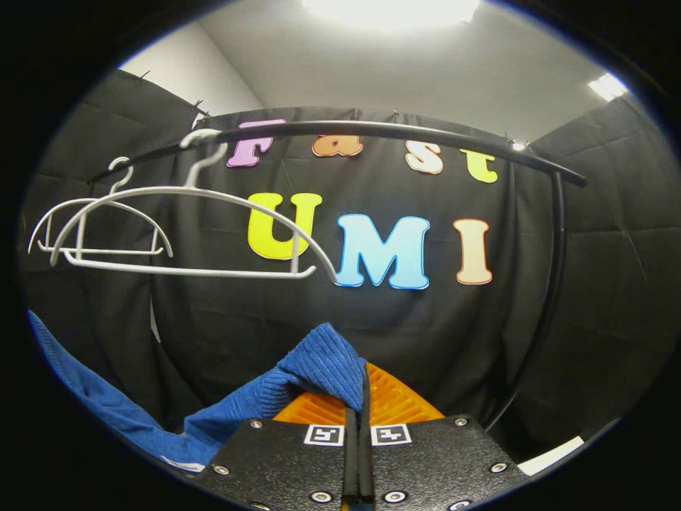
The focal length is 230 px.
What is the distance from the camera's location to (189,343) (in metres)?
0.745

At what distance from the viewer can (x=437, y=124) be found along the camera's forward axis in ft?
3.053

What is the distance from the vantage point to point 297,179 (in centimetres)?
91.1

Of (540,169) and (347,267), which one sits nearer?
(540,169)

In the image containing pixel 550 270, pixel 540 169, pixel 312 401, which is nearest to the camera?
pixel 312 401

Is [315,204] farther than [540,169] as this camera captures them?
Yes

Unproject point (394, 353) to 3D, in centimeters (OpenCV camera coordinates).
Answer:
(20.1, 43.0, 78.3)

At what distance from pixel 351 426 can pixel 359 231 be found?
0.822m

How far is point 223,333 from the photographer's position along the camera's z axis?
77.2 centimetres

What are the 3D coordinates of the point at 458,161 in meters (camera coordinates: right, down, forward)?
(0.555, -0.520, 0.898)

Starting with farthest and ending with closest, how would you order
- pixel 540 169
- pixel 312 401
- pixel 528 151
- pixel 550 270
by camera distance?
pixel 528 151
pixel 550 270
pixel 540 169
pixel 312 401

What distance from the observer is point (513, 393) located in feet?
1.753

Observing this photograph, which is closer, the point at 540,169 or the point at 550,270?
the point at 540,169

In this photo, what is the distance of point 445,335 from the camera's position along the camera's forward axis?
2.581 ft

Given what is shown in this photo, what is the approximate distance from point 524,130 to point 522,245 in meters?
2.370

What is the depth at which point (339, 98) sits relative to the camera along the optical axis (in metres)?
1.885

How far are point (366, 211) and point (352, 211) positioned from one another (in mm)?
53

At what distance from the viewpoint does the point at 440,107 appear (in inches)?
70.56

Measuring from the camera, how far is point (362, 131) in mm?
186

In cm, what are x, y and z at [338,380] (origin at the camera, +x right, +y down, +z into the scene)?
(-0.2, 7.3, 10.1)

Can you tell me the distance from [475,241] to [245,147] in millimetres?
1174

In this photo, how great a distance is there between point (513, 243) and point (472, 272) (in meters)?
0.289

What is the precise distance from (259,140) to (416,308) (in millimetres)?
1112
